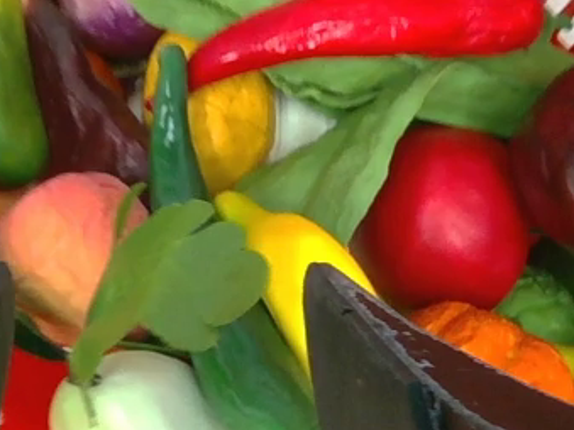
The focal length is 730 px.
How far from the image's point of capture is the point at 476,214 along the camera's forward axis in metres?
0.297

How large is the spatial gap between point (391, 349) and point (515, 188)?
219mm

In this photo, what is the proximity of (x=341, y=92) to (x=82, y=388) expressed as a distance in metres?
0.170

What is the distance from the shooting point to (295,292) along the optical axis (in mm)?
239

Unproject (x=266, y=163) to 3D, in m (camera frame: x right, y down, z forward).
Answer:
(-0.010, -0.024, 0.334)

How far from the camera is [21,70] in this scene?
0.271 meters

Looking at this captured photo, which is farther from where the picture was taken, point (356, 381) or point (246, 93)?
point (246, 93)

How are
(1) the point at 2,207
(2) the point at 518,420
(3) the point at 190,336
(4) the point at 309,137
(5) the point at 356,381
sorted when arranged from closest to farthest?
(2) the point at 518,420 < (5) the point at 356,381 < (3) the point at 190,336 < (1) the point at 2,207 < (4) the point at 309,137

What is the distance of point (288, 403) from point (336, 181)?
0.096 metres

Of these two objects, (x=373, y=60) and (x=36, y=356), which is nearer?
(x=36, y=356)

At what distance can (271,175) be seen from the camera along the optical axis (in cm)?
31.6

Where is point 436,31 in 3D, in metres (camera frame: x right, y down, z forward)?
(0.056, -0.070, 0.287)

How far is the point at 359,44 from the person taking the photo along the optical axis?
283 millimetres

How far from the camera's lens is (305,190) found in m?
0.303

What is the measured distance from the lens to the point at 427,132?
0.319 metres

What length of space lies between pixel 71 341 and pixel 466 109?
189mm

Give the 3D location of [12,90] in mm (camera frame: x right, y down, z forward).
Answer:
(-105, -47, 266)

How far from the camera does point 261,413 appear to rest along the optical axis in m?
0.224

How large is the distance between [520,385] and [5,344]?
3.55 inches

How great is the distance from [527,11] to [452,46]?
1.30 inches

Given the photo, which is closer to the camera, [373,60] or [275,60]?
[275,60]

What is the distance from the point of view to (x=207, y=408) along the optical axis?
9.61 inches

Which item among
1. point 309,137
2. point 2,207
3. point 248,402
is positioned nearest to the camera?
point 248,402
